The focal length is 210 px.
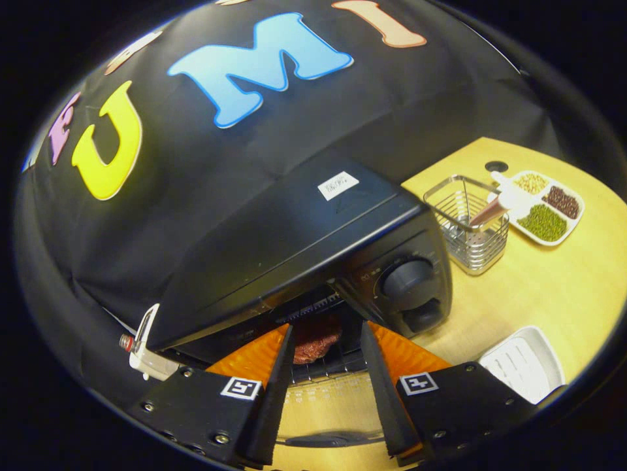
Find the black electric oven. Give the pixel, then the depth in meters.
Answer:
(294, 242), 0.137 meters

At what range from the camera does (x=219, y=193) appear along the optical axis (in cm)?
41.1

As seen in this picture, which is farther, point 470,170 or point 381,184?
point 470,170

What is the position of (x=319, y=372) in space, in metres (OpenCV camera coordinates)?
(0.004, 0.175, 0.190)

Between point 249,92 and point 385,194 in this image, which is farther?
point 249,92

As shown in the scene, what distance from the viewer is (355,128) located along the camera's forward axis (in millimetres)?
375

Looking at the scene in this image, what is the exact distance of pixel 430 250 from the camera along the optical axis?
0.368 feet

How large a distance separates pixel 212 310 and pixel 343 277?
0.103m

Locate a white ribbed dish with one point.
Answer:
(520, 363)

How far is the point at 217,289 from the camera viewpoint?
6.04 inches

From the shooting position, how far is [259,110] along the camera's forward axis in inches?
13.49

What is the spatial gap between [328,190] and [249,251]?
0.088m

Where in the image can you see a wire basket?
[470,222]

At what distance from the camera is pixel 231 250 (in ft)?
0.644

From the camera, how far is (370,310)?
131mm

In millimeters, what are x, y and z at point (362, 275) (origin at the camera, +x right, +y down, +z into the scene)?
(27, 25, 111)

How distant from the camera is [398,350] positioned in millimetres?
91

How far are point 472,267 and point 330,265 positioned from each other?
0.222m

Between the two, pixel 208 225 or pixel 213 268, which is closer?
pixel 213 268

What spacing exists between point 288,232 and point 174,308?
17.0 centimetres
